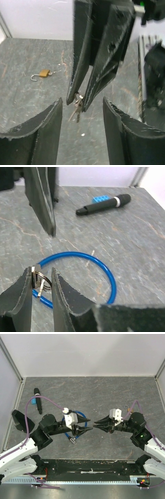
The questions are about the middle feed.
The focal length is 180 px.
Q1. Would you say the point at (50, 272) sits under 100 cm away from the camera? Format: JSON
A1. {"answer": true}

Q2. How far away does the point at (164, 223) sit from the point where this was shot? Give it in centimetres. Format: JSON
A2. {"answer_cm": 72.1}

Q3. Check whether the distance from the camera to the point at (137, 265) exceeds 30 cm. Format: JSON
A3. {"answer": true}

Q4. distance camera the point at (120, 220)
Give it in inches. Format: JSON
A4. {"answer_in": 26.3}

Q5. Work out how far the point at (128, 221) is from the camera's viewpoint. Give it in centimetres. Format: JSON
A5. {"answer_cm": 67.8}

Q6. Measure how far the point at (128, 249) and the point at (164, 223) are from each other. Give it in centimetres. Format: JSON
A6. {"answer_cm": 23.0}

